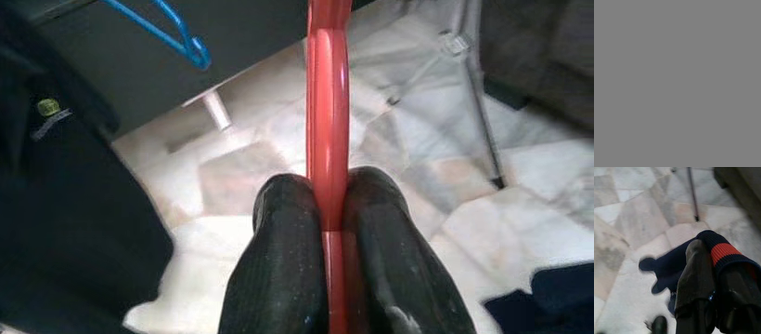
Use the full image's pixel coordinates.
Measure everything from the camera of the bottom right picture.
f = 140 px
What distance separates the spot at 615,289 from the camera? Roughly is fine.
71 centimeters
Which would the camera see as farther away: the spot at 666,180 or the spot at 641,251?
the spot at 666,180
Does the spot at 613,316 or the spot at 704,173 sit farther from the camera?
the spot at 704,173
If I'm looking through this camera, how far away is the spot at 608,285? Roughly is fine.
72 centimeters
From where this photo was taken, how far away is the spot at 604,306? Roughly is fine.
69 centimeters
